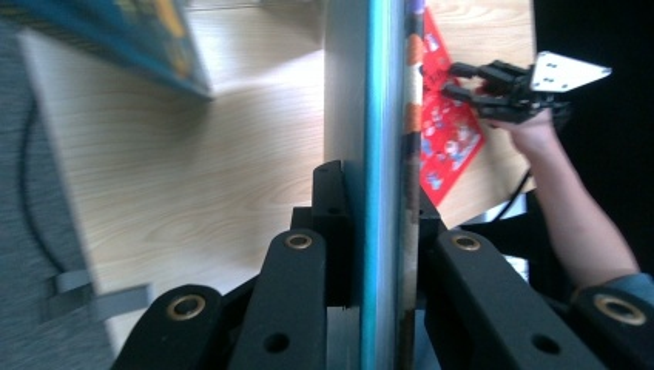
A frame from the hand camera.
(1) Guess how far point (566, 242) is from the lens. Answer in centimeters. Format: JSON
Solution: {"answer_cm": 53}
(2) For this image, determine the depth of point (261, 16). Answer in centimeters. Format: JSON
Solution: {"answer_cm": 36}
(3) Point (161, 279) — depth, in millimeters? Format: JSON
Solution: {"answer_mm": 314}
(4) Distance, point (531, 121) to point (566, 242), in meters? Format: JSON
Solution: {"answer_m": 0.20}
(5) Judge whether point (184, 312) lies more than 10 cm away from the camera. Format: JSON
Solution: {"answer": false}
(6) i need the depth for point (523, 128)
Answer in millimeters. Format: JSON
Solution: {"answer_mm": 506}
